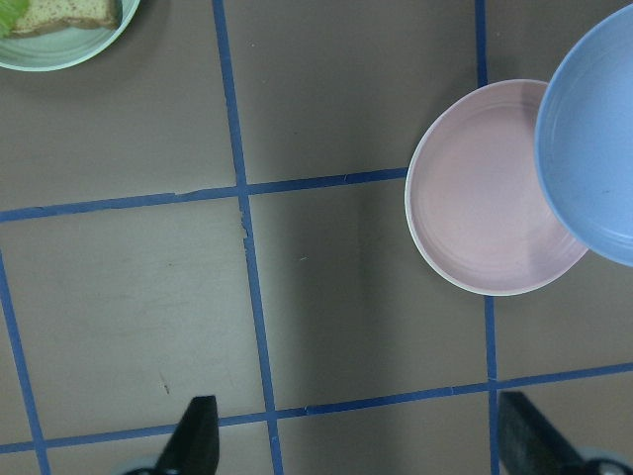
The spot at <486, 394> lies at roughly 51.7 centimeters from the camera.
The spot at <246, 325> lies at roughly 48.2 centimeters from the camera.
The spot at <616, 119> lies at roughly 38.6 centimeters from the camera.
